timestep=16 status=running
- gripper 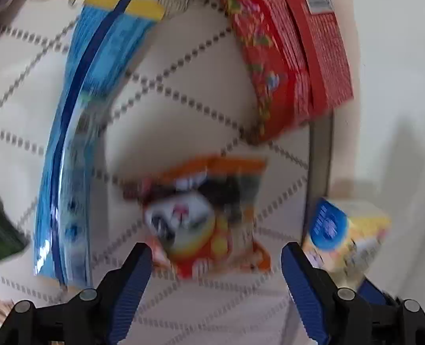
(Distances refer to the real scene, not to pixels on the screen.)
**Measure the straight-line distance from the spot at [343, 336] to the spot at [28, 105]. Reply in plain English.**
The estimated distance from the spot at [28, 105] to the spot at [343, 336] is 5.3 inches.

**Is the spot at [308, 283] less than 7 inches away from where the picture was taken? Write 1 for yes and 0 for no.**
1

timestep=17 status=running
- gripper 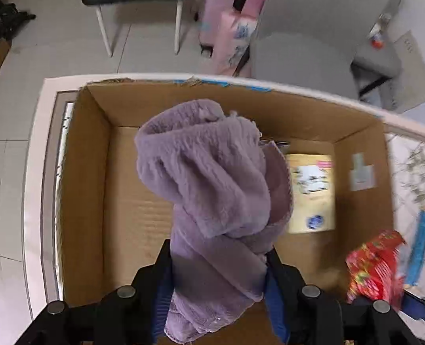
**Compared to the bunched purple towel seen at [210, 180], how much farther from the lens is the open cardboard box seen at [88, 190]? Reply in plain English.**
With the bunched purple towel seen at [210, 180] set to zero depth, the open cardboard box seen at [88, 190] sits at 5.6 inches.

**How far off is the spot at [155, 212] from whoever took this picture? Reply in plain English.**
In camera coordinates, the spot at [155, 212] has a depth of 11.1 inches.

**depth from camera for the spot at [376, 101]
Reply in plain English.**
The z-distance from the camera to the spot at [376, 101] is 40.5 inches.

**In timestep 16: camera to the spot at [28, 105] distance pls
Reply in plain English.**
The spot at [28, 105] sits 2.9 inches from the camera.

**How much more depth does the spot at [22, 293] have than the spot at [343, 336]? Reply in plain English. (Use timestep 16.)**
Relative to the spot at [343, 336], the spot at [22, 293] is further back by 1.8 inches.

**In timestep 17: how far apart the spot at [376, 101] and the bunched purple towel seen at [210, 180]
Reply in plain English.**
The straight-line distance between the spot at [376, 101] and the bunched purple towel seen at [210, 180] is 52.7 inches.

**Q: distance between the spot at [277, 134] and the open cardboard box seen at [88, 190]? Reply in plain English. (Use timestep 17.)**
Measured point to point, the spot at [277, 134] and the open cardboard box seen at [88, 190] are 9.6 inches apart.

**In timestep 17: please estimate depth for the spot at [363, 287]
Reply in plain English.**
Relative to the camera, the spot at [363, 287] sits at a depth of 5.7 inches.

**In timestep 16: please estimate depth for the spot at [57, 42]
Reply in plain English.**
The camera sees the spot at [57, 42] at a depth of 2.8 inches.

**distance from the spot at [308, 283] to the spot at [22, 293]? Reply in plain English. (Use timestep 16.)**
Straight-line distance, the spot at [308, 283] to the spot at [22, 293]: 5.8 inches.

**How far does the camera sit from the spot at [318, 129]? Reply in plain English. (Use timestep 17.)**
Seen from the camera, the spot at [318, 129] lies at a depth of 11.5 inches.

